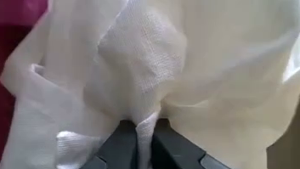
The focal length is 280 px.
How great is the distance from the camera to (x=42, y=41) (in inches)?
4.99

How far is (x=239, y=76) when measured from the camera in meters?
0.12

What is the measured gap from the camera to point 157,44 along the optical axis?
3.83 inches

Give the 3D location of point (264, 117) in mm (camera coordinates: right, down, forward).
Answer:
(52, 16, 136)

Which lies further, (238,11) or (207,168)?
(238,11)

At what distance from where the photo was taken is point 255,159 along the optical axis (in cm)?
13.6

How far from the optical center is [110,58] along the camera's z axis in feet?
0.32

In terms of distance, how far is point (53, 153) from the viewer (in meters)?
0.11

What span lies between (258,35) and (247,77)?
0.70 inches

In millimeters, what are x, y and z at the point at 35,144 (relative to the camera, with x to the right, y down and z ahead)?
(-48, 25, 111)

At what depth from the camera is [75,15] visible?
0.381 ft

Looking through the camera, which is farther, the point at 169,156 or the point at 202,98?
the point at 202,98

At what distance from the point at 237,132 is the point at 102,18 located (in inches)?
3.07

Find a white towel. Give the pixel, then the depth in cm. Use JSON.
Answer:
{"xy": [198, 41], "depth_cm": 11.0}

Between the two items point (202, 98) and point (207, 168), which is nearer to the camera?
point (207, 168)

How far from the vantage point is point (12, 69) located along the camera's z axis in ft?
0.42

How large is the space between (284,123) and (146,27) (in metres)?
0.09

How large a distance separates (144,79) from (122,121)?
1.8cm
